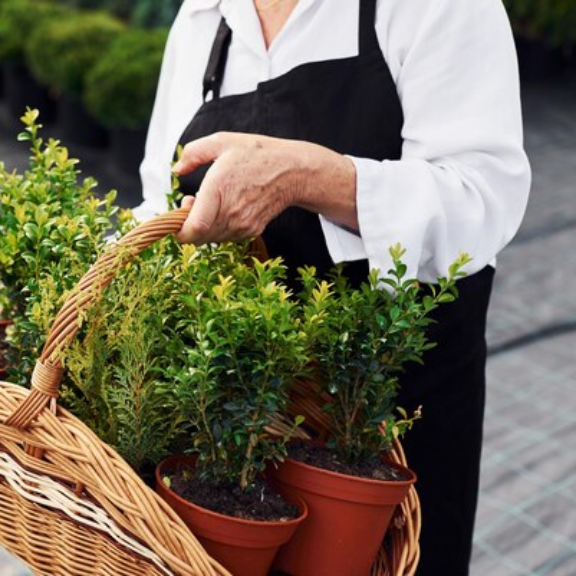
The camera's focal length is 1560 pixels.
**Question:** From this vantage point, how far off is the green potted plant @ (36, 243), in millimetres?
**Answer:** The depth is 1626 millimetres.

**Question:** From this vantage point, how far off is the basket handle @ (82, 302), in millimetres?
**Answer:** The depth is 1466 millimetres.

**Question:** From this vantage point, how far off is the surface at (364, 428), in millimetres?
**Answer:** The depth is 1534 millimetres.

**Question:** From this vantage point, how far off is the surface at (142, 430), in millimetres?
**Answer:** The depth is 1514 millimetres.

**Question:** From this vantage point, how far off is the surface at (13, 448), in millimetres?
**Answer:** The depth is 1510 millimetres.

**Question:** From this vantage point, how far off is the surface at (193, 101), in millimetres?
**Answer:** The depth is 1875 millimetres.

